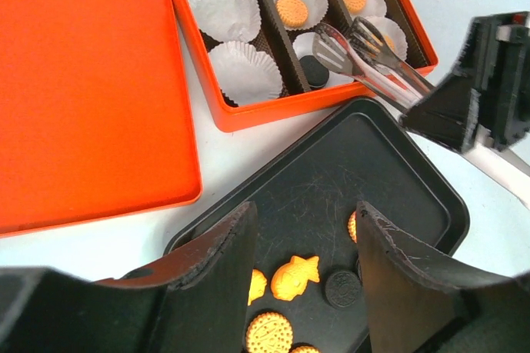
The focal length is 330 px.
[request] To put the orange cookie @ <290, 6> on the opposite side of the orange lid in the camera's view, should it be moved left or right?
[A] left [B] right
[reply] A
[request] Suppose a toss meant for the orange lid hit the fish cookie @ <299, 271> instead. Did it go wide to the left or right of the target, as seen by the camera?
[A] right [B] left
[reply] A
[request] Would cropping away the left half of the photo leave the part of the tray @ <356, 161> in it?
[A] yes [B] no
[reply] A
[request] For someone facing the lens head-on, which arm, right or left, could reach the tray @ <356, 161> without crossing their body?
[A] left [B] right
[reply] A
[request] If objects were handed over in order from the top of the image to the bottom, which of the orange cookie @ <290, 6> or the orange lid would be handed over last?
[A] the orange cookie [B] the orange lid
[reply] B
